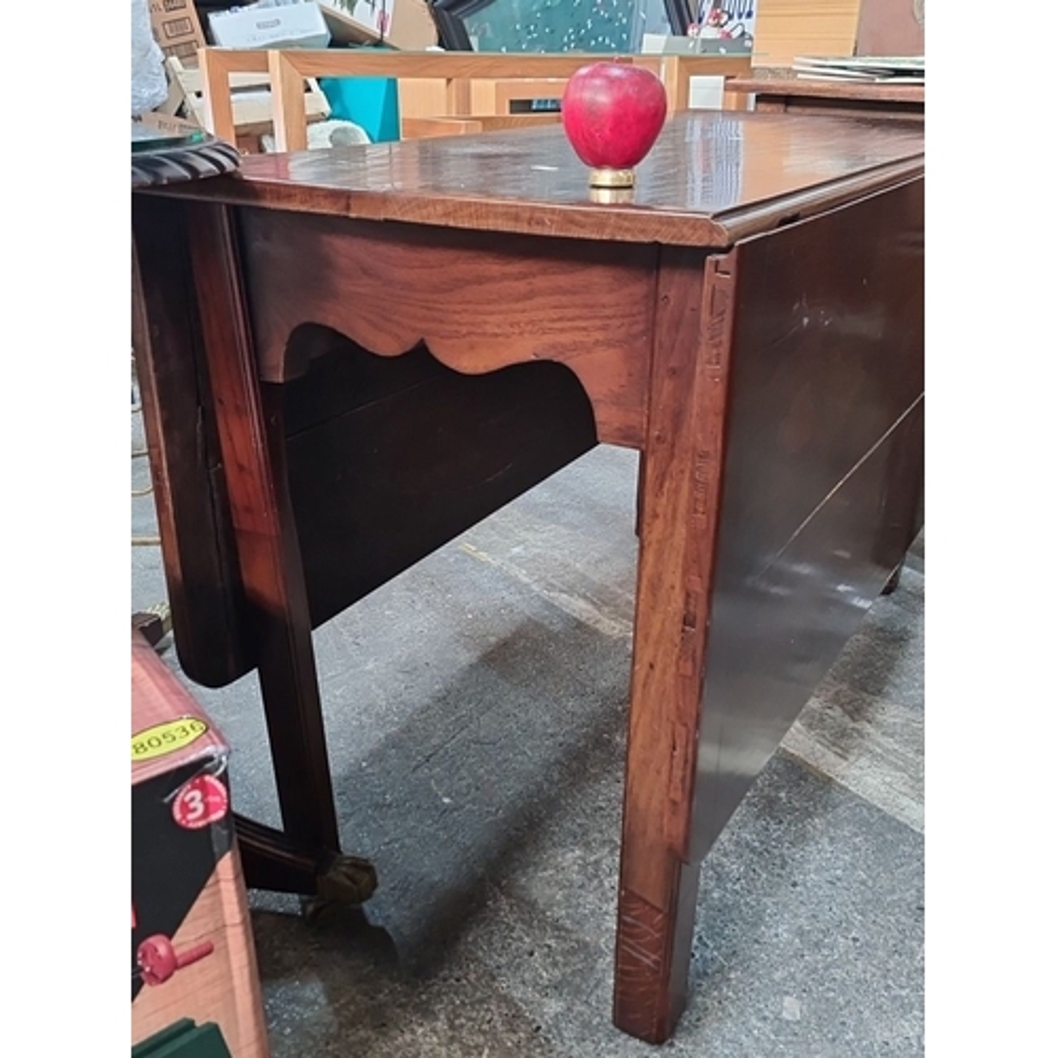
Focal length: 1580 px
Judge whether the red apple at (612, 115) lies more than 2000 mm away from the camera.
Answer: Nope.
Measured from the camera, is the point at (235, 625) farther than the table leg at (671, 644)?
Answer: Yep.
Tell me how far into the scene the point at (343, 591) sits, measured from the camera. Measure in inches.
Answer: 68.2 in, roughly.
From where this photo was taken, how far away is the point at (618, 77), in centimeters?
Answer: Somewhere near 121.3 cm.
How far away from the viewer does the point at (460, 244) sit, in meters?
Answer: 1.292 m from the camera.
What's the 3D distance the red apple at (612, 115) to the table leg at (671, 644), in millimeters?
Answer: About 435 mm, straight-line.
